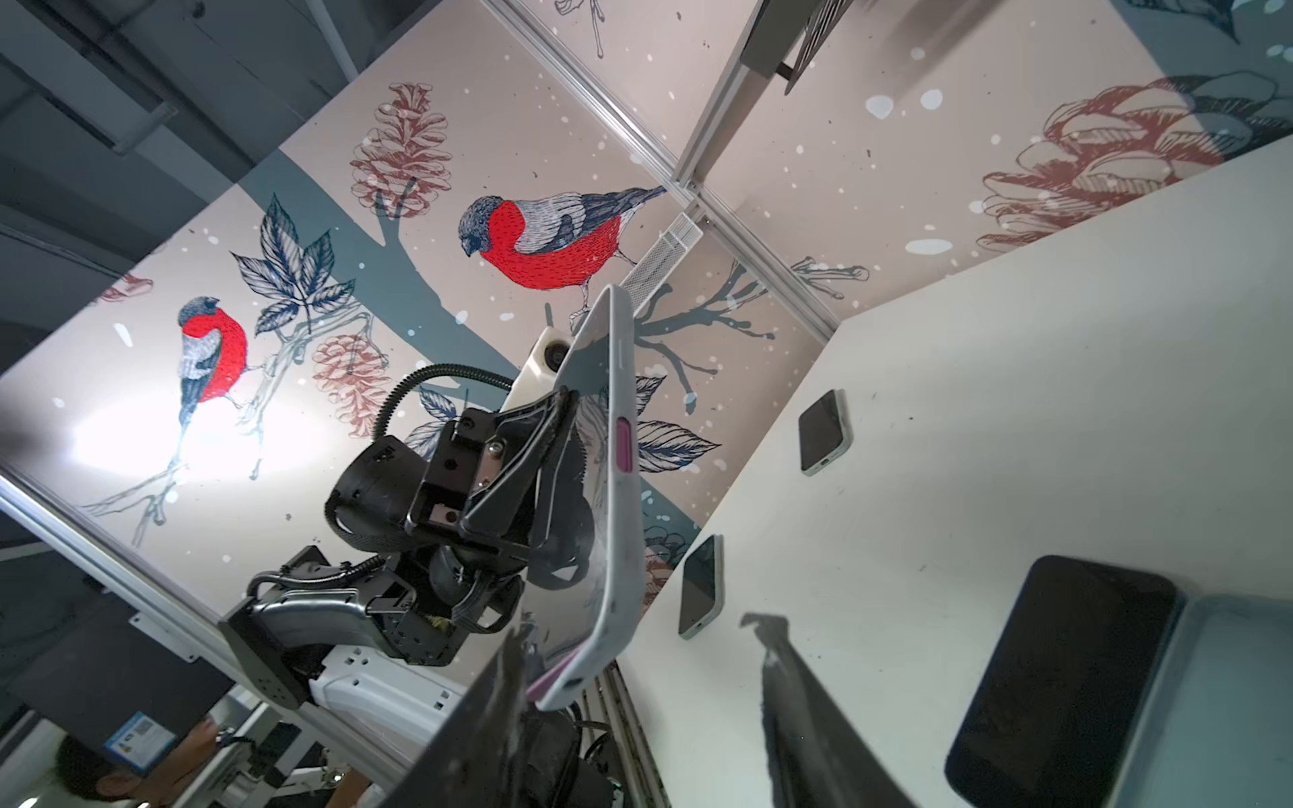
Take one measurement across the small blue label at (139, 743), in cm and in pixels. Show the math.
Physical span: about 7.4 cm
Opposite edges: (121, 726), (158, 761)
Apparent span = sqrt((158 - 121)^2 + (761 - 726)^2) = 51 px
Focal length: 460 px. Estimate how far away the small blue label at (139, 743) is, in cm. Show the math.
Distance from the camera = focal length * physical span / apparent span = 460 * 7.4 / 51 = 66.7 cm
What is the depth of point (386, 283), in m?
0.772
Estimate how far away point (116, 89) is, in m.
1.731
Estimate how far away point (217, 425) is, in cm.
69.3
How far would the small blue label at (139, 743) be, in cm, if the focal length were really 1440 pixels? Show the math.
Distance from the camera = focal length * physical span / apparent span = 1440 * 7.4 / 51 = 208.9 cm
